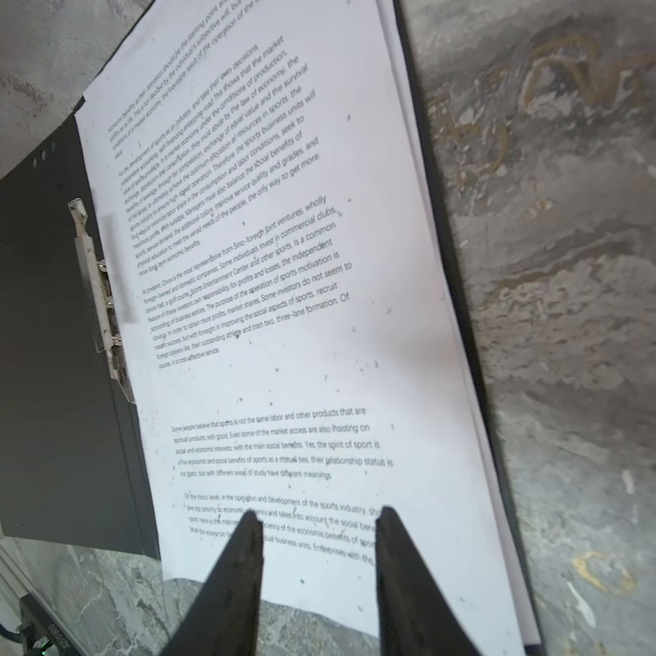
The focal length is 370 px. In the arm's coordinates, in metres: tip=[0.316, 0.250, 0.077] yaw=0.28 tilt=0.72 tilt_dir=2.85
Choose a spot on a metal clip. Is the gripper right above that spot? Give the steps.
Metal clip: at (94, 267)
Where the gripper would land: (398, 450)
Error right in the image ≈ -0.224 m
Error up in the image ≈ 0.071 m
Image right, in the arm's axes = (cos(yaw), sin(yaw)) = (cos(0.28), sin(0.28)) = (0.961, 0.276)
Image up, in the arm's axes = (-sin(yaw), cos(yaw)) = (-0.276, 0.961)
Move = error right · image right + error up · image up = -0.224 · (0.961, 0.276) + 0.071 · (-0.276, 0.961) = (-0.235, 0.006) m
New position = tip + move = (0.316, 0.250) + (-0.235, 0.006) = (0.081, 0.256) m
Distance to move = √((-0.235)² + 0.006²) = 0.235 m
Lined up (within 0.02 m)? 0.235 ≥ 0.02, so no
